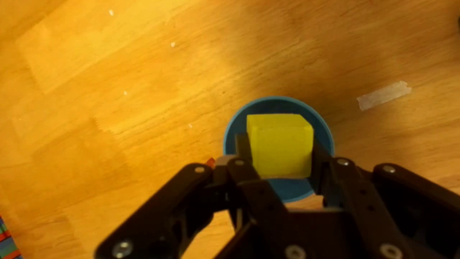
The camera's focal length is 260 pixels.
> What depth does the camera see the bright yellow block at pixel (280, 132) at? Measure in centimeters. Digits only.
14.4
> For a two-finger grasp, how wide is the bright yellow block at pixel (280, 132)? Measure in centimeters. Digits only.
3.4
